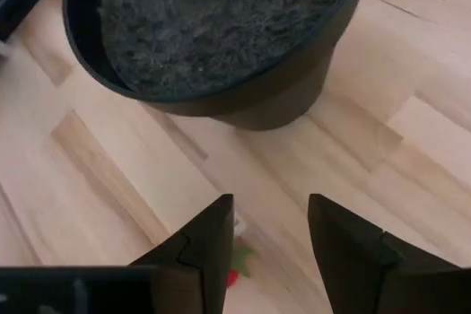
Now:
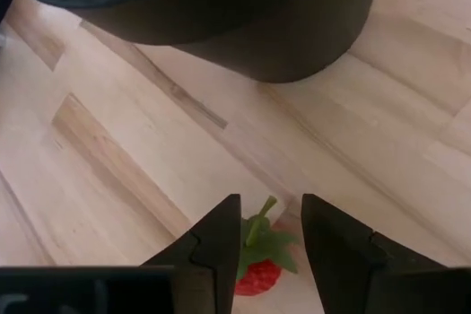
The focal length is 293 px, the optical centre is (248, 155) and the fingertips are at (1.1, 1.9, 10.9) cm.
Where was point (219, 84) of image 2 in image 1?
[205, 124]
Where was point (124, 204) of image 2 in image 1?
[112, 212]
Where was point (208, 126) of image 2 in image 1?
[191, 156]
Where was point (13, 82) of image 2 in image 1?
[15, 92]
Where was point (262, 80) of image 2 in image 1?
[239, 126]
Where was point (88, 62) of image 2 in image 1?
[92, 85]
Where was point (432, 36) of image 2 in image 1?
[361, 113]
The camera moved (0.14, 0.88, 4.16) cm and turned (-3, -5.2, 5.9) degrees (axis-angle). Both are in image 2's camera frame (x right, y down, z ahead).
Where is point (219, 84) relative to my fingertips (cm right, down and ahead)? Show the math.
In image 1: (205, 124)
Lens distortion: small
With the camera's turn undone = (205, 124) rotated by (3, 5.2, -5.9) degrees = (228, 112)
Parallax in y = 112 - 84 = 28 px
Pixels from centre = 112 - 155 = -43 px
Depth = (focal length · move down - pixels from centre · move ahead) / parallax = (293 · 0.88 - (-43) · 4.16) / 28 = (257.84 - (-178.88)) / 28 = 436.72 / 28 = 15.6 cm
Right of the camera = (x - centre x) · depth / focal length = (219 - 248) · 15.6 / 293 = -1.5 cm
Down from the camera = (y - centre y) · depth / focal length = (84 - 155) · 15.6 / 293 = -3.8 cm
From the fingertips = (right, down, depth) - fingertips = (-1.5, -3.8, 15.6) - (1.1, 1.9, 10.9) = (-2.6, -5.7, 4.7) cm
If I closed now, would that point be between the fingertips? no
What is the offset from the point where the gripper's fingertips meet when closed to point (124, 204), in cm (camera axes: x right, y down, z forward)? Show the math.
In image 1: (112, 212)
Lens distortion: small
With the camera's turn undone = (112, 212) rotated by (3, 5.2, -5.9) degrees = (150, 206)
Parallax in x = 150 - 124 = 26 px
Pixels from centre = 150 - 248 = -98 px
Depth = (focal length · move right - pixels from centre · move ahead) / parallax = (293 · 0.14 - (-98) · 4.16) / 26 = (41.02 - (-407.68)) / 26 = 448.7 / 26 = 17.3 cm
Right of the camera = (x - centre x) · depth / focal length = (124 - 248) · 17.3 / 293 = -7.3 cm
Down from the camera = (y - centre y) · depth / focal length = (204 - 155) · 17.3 / 293 = 2.9 cm
From the fingertips = (right, down, depth) - fingertips = (-7.3, 2.9, 17.3) - (1.1, 1.9, 10.9) = (-8.4, 1.0, 6.4) cm
If I closed now, would that point be between the fingertips? no
